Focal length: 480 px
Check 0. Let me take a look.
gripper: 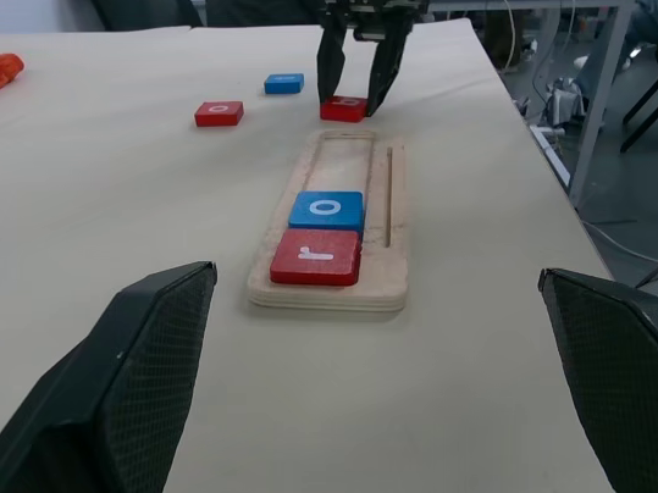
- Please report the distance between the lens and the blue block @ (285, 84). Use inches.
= 16.1
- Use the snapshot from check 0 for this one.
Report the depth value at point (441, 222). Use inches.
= 9.0
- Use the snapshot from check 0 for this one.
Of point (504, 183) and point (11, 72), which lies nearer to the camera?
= point (504, 183)
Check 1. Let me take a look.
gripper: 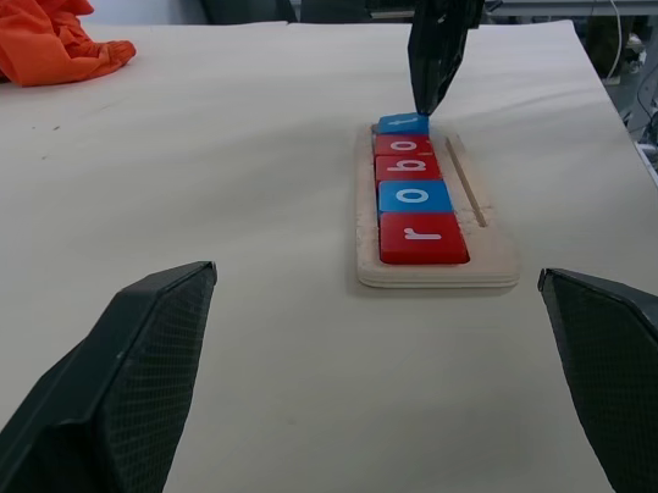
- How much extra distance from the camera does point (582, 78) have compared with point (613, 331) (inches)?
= 13.1
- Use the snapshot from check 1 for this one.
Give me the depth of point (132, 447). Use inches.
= 2.5
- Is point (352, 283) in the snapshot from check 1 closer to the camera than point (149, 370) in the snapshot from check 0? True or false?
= False.
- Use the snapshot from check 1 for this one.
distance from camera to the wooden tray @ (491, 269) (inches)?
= 7.2
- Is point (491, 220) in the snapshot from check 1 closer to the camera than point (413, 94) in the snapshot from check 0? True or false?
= True.
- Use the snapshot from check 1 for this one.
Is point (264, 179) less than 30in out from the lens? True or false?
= True.
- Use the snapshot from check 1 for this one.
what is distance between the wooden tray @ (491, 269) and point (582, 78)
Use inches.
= 12.4
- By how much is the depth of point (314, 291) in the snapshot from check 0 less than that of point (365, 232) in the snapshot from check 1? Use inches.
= 1.1
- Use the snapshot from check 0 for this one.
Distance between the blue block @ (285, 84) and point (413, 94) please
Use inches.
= 4.3
